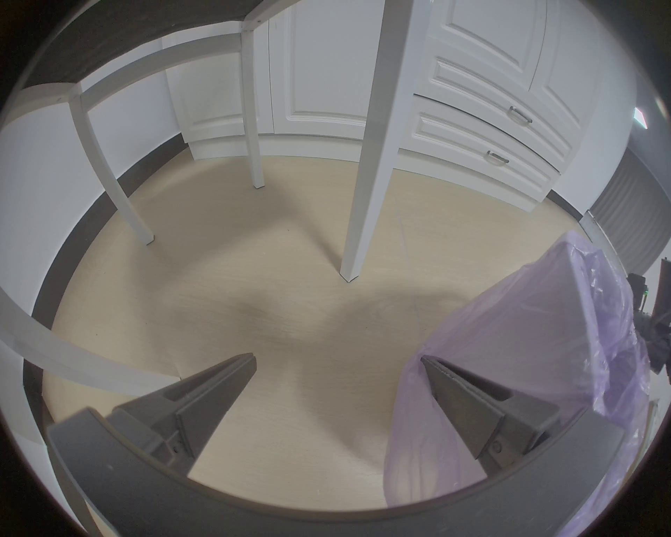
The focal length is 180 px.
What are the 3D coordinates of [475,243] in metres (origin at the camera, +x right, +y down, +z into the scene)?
(0.373, -0.068, 0.404)

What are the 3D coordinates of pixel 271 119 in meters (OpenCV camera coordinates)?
(-0.208, -0.485, 0.461)

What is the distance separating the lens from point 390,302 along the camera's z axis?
0.294 metres

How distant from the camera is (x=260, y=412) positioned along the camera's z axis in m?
0.186

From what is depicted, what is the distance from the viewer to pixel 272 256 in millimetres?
326

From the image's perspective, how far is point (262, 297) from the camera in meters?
0.279

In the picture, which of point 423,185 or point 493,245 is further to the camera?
point 423,185

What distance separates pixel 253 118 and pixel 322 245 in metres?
0.329

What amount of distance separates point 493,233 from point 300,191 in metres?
0.596

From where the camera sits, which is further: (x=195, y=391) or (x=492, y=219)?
(x=492, y=219)

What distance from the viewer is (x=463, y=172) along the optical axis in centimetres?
54.8

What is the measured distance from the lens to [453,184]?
592 mm

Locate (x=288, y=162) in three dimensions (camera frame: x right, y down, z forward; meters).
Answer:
(-0.162, -0.364, 0.552)

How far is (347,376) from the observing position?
0.734 feet

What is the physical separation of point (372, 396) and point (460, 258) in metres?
0.347

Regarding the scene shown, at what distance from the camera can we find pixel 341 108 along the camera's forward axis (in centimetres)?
43.3

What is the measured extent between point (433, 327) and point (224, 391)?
0.304 meters

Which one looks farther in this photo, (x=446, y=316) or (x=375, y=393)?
(x=446, y=316)

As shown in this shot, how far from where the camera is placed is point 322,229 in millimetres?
377

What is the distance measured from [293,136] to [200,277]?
1.744ft

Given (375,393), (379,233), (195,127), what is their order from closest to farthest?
(375,393), (379,233), (195,127)

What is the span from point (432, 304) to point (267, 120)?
69.6 cm

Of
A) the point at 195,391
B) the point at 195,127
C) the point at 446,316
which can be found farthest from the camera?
the point at 195,127
